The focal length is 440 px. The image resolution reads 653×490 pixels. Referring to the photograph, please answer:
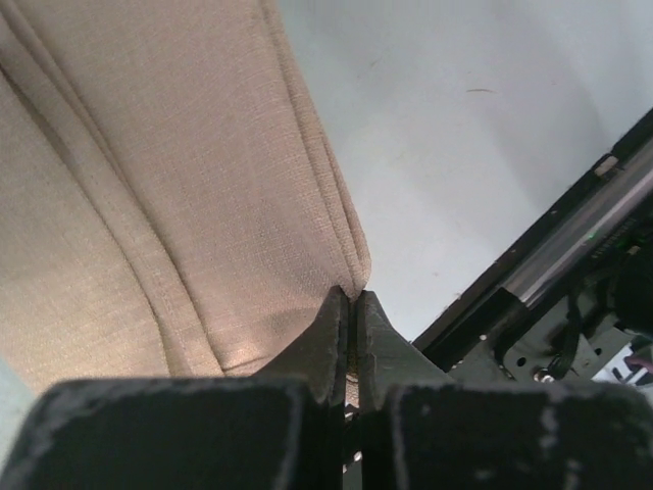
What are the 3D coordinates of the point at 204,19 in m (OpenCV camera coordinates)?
(-0.045, -0.083, 0.166)

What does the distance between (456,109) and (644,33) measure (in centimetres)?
11.3

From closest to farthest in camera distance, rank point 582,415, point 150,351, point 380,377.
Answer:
point 582,415, point 380,377, point 150,351

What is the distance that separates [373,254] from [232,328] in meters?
0.076

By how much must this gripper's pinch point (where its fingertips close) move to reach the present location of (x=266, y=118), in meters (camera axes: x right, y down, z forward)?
(-0.033, -0.067, 0.022)

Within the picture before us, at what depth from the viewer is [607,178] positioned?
0.238 m

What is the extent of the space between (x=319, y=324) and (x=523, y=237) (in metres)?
0.173

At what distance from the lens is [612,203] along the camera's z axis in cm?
24.2

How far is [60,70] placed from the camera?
0.168m

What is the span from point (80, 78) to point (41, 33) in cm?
1.7

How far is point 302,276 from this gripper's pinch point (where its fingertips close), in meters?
0.038

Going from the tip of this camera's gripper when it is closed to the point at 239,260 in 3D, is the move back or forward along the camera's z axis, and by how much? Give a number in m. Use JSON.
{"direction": "forward", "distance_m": 0.043}

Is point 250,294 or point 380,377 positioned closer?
point 380,377

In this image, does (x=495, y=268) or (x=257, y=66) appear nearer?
(x=257, y=66)

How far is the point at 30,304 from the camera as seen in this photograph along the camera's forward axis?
189 mm

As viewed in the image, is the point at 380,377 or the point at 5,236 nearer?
the point at 380,377

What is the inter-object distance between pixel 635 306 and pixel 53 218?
0.930 feet

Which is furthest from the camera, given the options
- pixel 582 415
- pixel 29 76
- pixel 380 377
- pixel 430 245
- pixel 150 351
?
pixel 430 245

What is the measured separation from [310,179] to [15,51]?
0.366 ft

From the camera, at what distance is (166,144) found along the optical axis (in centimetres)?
18.0

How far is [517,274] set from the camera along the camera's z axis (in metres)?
0.248

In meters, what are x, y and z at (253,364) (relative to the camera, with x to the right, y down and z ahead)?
(-0.034, 0.056, 0.209)

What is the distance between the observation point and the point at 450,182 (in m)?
0.217

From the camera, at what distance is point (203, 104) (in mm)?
175

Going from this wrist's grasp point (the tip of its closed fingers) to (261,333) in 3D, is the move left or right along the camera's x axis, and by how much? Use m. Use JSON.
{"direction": "left", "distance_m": 0.039}

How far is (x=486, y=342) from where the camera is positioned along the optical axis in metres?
0.249

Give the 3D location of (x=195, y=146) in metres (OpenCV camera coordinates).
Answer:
(-0.052, -0.039, 0.180)
